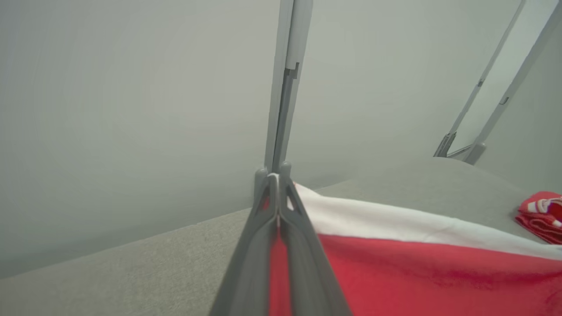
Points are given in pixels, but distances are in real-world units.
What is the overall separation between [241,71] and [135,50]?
179mm

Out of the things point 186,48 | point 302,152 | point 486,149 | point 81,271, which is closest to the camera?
point 81,271

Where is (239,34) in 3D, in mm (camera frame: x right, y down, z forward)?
(-75, -241, 388)

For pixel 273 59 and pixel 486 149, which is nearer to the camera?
pixel 273 59

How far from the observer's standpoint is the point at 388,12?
1.724 ft

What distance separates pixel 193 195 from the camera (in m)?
0.510

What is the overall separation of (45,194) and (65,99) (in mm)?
174

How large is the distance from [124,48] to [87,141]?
16.3cm

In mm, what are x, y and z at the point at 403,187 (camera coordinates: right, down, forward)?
(217, 36, 376)

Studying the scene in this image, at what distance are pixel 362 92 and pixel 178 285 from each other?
0.641 m

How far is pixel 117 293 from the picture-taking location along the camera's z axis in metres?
0.172

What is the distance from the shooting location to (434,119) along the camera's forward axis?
36.54 inches

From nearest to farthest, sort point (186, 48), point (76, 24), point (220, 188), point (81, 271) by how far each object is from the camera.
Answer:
point (81, 271)
point (76, 24)
point (186, 48)
point (220, 188)

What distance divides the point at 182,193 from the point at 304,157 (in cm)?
35.0

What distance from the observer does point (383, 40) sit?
0.565 m

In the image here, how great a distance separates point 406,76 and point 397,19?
7.57 inches

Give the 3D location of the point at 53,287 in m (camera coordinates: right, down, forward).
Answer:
(-0.194, 0.103, 0.170)

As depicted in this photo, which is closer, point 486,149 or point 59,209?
point 59,209

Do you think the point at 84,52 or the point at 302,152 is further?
the point at 302,152

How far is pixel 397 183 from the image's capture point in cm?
38.5

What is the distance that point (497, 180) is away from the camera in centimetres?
46.0

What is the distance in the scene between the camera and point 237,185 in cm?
56.7

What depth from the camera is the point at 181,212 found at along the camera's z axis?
0.513 meters
